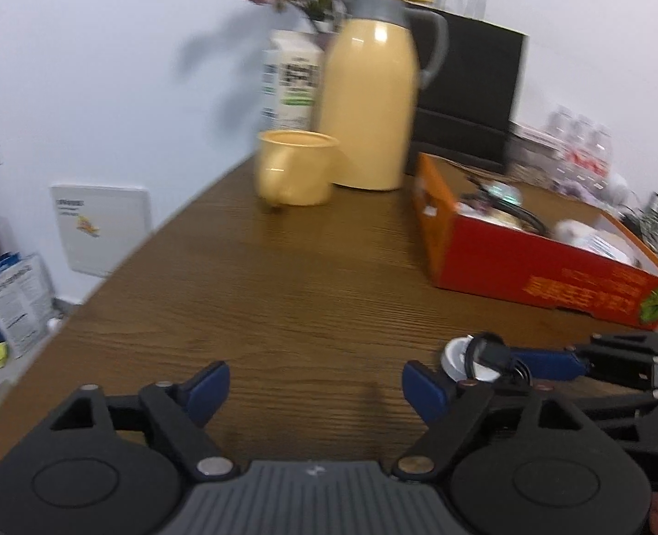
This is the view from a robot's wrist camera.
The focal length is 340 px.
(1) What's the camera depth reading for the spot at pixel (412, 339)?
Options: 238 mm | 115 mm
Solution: 238 mm
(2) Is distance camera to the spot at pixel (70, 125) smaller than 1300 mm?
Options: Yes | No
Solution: Yes
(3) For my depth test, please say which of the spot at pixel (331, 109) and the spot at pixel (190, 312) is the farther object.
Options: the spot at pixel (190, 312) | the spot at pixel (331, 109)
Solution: the spot at pixel (331, 109)
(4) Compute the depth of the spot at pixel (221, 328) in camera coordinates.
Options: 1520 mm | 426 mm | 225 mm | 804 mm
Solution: 225 mm
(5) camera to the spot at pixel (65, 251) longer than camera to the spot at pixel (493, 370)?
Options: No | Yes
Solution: Yes
